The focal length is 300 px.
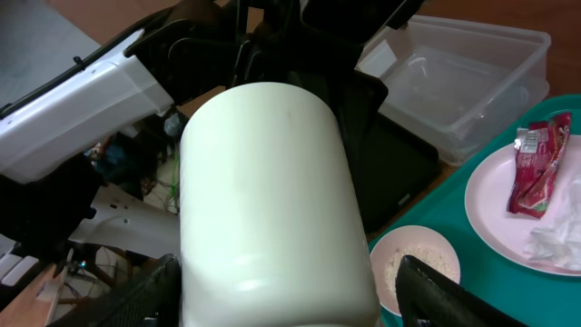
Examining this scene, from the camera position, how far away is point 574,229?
1.098ft

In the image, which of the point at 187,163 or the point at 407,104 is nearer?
the point at 187,163

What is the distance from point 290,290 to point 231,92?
0.234ft

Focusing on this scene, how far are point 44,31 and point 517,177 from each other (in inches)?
179.83

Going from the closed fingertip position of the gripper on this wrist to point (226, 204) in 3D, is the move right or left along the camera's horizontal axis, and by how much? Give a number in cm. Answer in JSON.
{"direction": "left", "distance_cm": 1.8}

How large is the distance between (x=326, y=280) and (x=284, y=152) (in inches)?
1.62

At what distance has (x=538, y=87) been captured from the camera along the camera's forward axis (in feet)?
1.409

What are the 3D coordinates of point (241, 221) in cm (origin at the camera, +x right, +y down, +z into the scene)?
(-1.3, 1.6, 8.2)

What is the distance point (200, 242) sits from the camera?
85mm

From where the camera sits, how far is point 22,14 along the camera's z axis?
3.253 meters

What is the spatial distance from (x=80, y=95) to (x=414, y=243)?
43.8cm

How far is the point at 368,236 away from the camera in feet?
1.621

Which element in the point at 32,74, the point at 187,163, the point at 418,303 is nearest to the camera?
the point at 418,303

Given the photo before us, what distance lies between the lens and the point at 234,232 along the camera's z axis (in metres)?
0.081

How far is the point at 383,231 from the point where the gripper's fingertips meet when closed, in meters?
0.426

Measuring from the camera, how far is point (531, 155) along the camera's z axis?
1.265 feet

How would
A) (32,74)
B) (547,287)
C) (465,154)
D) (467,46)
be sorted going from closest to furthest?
(547,287) → (465,154) → (467,46) → (32,74)

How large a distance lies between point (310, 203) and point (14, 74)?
4.606 meters

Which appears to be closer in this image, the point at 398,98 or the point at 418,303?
the point at 418,303

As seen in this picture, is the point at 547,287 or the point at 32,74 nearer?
the point at 547,287

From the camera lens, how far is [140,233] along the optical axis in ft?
1.197

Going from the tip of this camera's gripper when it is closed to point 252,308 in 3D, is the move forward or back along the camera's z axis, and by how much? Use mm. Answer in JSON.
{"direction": "back", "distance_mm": 24}

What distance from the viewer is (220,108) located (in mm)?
107

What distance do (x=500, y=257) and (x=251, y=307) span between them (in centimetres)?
41.4

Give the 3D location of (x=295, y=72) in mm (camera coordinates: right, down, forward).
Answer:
(4, -49, 160)

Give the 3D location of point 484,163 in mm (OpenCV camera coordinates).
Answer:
(285, 2, 424)

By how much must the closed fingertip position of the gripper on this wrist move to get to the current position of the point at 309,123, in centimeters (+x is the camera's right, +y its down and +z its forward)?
(0.8, -4.8, 0.8)
